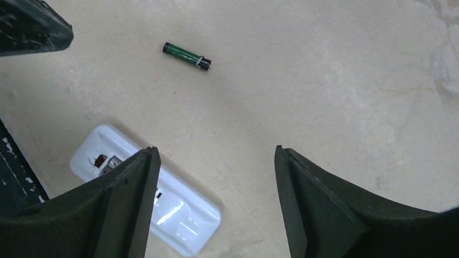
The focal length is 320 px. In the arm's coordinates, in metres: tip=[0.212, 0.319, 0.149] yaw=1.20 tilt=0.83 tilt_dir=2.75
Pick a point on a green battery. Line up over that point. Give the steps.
Green battery: at (196, 59)
Going straight down, the gripper lands at: (214, 118)
Error right in the image ≈ -0.015 m
Error up in the image ≈ 0.051 m
Image right, in the arm's axes = (cos(yaw), sin(yaw)) = (cos(1.20), sin(1.20)) = (0.362, 0.932)
Image up, in the arm's axes = (-sin(yaw), cos(yaw)) = (-0.932, 0.362)
Move = error right × image right + error up × image up = -0.015 × (0.362, 0.932) + 0.051 × (-0.932, 0.362) = (-0.053, 0.004) m
Target = tip + move = (0.212, 0.319) + (-0.053, 0.004) = (0.159, 0.323) m
Length of the move = √((-0.053)² + 0.004²) = 0.053 m
Lined up before moving (within 0.02 m)? 0.053 ≥ 0.02, so no
